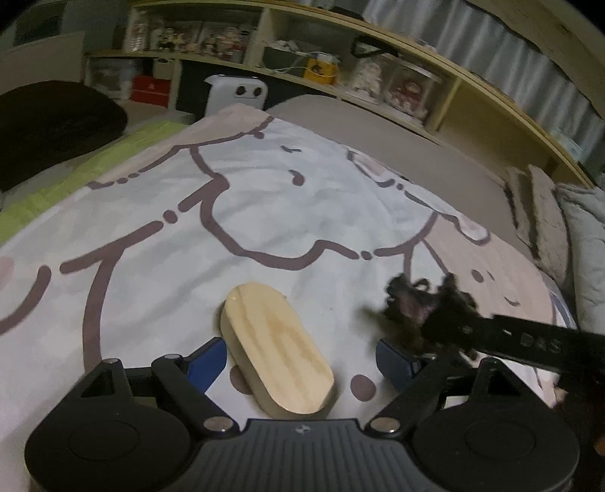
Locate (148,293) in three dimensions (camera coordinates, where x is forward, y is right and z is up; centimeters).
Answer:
(16.5, -10.0, -1.1)

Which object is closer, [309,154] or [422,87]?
[309,154]

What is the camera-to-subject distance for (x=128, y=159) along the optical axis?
24.6 centimetres

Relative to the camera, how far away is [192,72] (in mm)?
866

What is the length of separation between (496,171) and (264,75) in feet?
3.33

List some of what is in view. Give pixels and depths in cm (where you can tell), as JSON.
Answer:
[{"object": "cartoon-print bedspread", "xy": [265, 212], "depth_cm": 26.7}, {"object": "dark chair", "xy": [49, 125]}, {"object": "dark scrunchie", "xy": [424, 307], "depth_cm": 17.5}, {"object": "oval wooden block", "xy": [278, 352], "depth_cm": 15.7}]

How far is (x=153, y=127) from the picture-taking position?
0.58 metres

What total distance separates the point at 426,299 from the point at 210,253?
0.16 metres

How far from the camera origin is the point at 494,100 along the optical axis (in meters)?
0.64

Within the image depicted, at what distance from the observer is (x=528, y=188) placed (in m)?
0.69

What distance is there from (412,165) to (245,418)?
621mm

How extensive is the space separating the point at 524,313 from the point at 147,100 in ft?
4.94

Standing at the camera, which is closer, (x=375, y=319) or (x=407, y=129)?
(x=375, y=319)

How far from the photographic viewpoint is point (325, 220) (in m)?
0.29

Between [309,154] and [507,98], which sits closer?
[309,154]

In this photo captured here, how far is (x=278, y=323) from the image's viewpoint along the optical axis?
16.9 cm

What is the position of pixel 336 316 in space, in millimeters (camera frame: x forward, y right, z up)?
(217, 27, -31)

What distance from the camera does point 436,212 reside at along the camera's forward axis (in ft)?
1.36
